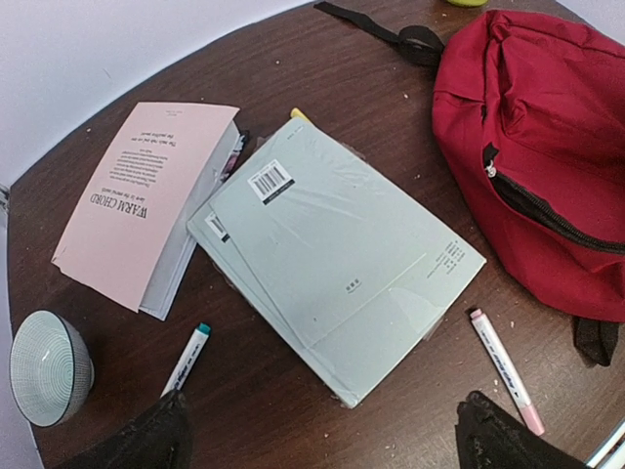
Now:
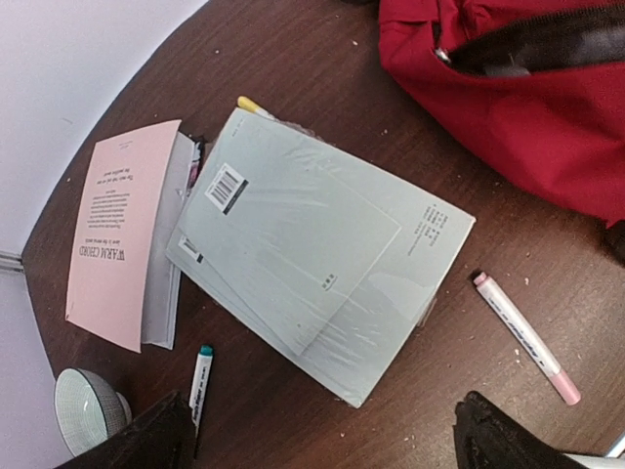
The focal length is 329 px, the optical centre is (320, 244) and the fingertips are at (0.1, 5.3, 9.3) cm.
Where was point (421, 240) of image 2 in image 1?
[440, 268]
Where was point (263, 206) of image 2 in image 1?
[304, 206]
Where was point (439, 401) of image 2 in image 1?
[424, 415]
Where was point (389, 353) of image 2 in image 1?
[393, 360]
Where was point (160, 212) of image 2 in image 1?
[197, 184]
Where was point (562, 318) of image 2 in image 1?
[535, 360]
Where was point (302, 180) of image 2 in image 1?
[347, 193]
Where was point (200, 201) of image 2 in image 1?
[240, 186]
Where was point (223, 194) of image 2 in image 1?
[266, 186]
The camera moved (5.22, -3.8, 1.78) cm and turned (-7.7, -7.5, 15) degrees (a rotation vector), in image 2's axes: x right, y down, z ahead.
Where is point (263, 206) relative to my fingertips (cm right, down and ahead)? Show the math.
In image 1: (304, 206)
Lens distortion: small
Without the rotation = (304, 206) rotated by (7.7, 7.5, -15) degrees = (331, 161)
Parallax in x = 331 - 263 = 68 px
Pixels from centre = 331 - 320 = 11 px
Depth = (focal length × move right - pixels from centre × move ahead) / parallax = (329 × 5.22 - 11 × 1.78) / 68 = (1717.38 - 19.58) / 68 = 1697.8 / 68 = 25.0 cm
Right of the camera = (x - centre x) × depth / focal length = (263 - 320) × 25.0 / 329 = -4.3 cm
Down from the camera = (y - centre y) × depth / focal length = (206 - 244) × 25.0 / 329 = -2.9 cm
From the fingertips = (right, down, depth) - fingertips = (-4.3, -2.9, 25.0) - (0.1, 5.3, 9.3) = (-4.4, -8.2, 15.7) cm
Is that point where the fingertips would close? no
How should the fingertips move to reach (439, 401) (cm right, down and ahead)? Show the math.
In image 1: (424, 415)
Lens distortion: large, but it mostly cancels out here
Without the rotation = (424, 415) rotated by (7.7, 7.5, -15) degrees = (502, 333)
Parallax in y = 333 - 401 = -68 px
Pixels from centre = 333 - 244 = 89 px
Depth = (focal length × move down - pixels from centre × move ahead) / parallax = (329 × (-3.8) - 89 × 1.78) / (-68) = (-1250.2 - 158.42) / (-68) = -1408.62 / (-68) = 20.7 cm
Right of the camera ≈ 8.5 cm
Down from the camera ≈ 11.2 cm
From the fingertips = (right, down, depth) - fingertips = (8.5, 11.2, 20.7) - (0.1, 5.3, 9.3) = (8.4, 5.9, 11.4) cm
Is that point where the fingertips would close? no
